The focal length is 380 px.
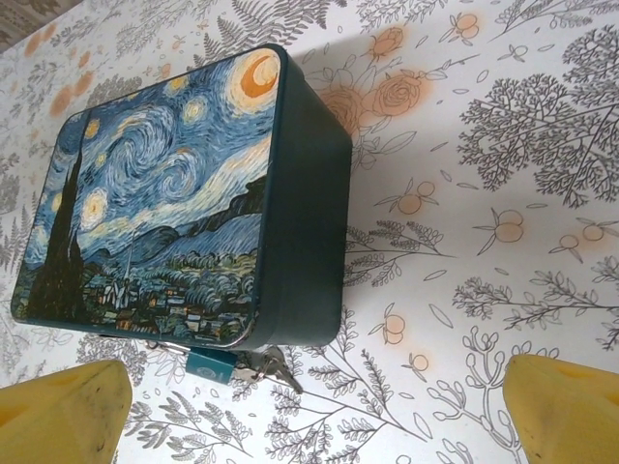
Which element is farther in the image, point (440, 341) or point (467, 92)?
point (467, 92)

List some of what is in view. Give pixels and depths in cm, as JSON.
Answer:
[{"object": "box", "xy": [164, 193], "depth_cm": 16.9}, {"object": "silver key", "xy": [271, 367], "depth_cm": 20.4}]

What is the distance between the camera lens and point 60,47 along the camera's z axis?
18.67 inches

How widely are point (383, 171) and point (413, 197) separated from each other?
24mm

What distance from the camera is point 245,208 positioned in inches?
5.65

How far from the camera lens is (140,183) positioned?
18.0 centimetres

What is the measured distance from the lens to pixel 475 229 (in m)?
0.17

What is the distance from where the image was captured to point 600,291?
0.14 m

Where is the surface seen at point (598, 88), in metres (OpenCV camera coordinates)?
(0.126, -0.063, 0.164)

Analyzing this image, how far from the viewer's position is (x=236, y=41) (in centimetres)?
29.9

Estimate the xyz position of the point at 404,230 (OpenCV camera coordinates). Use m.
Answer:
(0.046, -0.001, 0.190)

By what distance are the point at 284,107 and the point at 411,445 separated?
0.15 metres

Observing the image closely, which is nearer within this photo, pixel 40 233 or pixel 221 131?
pixel 221 131

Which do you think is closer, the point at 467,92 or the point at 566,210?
the point at 566,210

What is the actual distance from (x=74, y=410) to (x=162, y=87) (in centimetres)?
16.6

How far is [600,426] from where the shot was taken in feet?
0.21

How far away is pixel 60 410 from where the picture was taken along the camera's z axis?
0.230ft

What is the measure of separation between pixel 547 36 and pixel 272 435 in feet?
0.79
